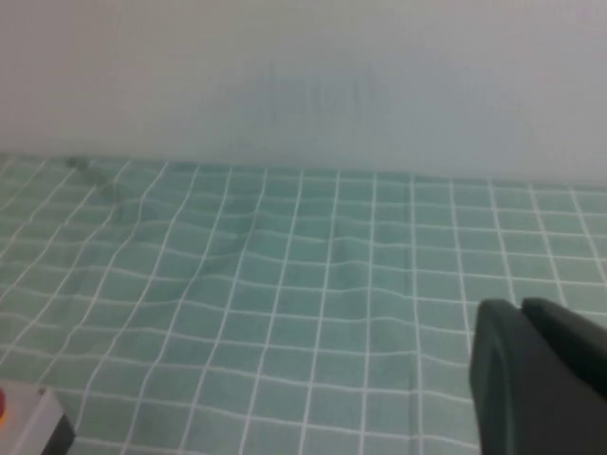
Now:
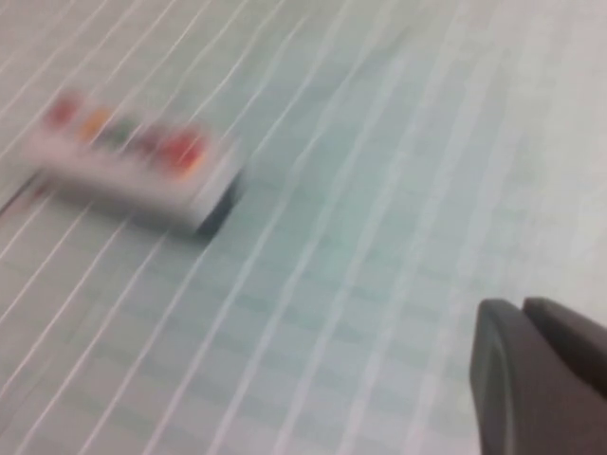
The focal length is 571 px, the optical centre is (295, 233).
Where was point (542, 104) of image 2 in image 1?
[399, 284]
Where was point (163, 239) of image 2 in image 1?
out of view
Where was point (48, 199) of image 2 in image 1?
out of view
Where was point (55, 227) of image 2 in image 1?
out of view
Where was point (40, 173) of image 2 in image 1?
out of view
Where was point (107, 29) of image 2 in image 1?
out of view
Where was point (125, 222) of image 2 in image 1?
out of view
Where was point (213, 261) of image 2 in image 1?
out of view
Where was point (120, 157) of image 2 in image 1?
out of view
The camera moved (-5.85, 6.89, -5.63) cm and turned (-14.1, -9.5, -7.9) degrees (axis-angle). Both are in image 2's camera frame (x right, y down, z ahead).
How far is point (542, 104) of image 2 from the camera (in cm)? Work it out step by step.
In image 1: (399, 284)
Lens distortion: small
Corrected for the turn = (399, 284) rotated by (14.1, 9.5, 7.9) degrees = (503, 163)
Shift in y = 163 - 104 = 59 px
Pixels from centre = 163 - 233 = -70 px
Depth = (focal length · move down - pixels from centre · move ahead) / shift = (571 · 6.89 - (-70) · (-5.63)) / 59 = (3934.19 - 394.1) / 59 = 3540.09 / 59 = 60.0 cm
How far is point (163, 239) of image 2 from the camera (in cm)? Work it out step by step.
In image 1: out of view, so can't triangulate
Depth by eye ≈ 55.6 cm
